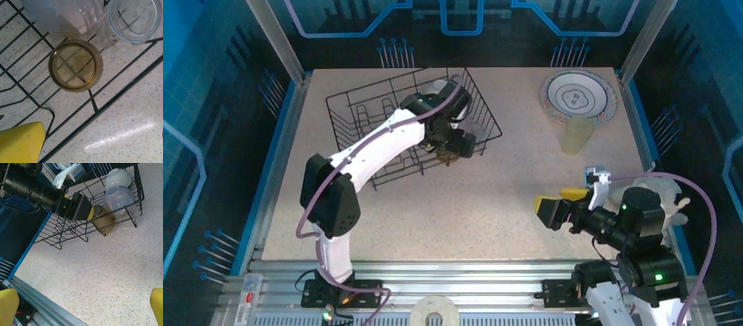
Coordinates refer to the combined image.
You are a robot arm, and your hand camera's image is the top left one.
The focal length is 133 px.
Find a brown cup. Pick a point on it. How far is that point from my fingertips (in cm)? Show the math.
Where the fingertips would meet: pixel (103, 129), depth ~ 9.3 cm
Brown cup: pixel (75, 65), depth ~ 22.9 cm
Forward = object depth - fingertip depth = 22.9 - 9.3 = 13.6 cm
Right of the fingertips ~ -4.6 cm
Down from the fingertips ~ -6.1 cm
Straight-line distance = sqrt(forward**2 + right**2 + down**2) = sqrt(13.6**2 + (-4.6)**2 + (-6.1)**2) = 15.6 cm
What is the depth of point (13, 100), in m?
0.23
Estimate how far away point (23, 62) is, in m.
0.23
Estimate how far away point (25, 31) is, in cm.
22.3
